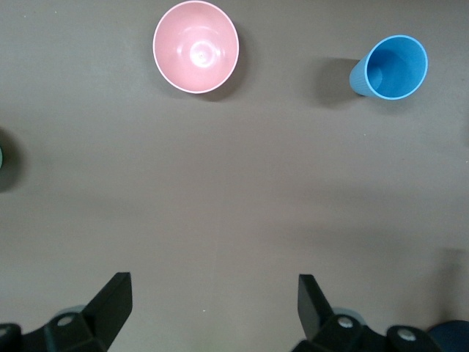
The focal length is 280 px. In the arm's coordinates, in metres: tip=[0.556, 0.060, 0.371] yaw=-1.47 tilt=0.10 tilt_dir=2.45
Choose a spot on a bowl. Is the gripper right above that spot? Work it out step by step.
Bowl: pixel (196, 42)
Where the gripper would land: (242, 172)
Offset right in the image ≈ -0.075 m
Offset up in the image ≈ 0.227 m
Image right, in the arm's axes = (cos(yaw), sin(yaw)) = (cos(-1.47), sin(-1.47)) = (0.101, -0.995)
Image up, in the arm's axes = (-sin(yaw), cos(yaw)) = (0.995, 0.101)
Move = offset right × image right + offset up × image up = -0.075 × (0.101, -0.995) + 0.227 × (0.995, 0.101) = (0.218, 0.098) m
Goal = tip + move = (0.556, 0.060) + (0.218, 0.098) = (0.774, 0.158) m
Distance to move = √(0.218² + 0.098²) = 0.239 m
Lined up (within 0.02 m)? 0.239 ≥ 0.02, so no
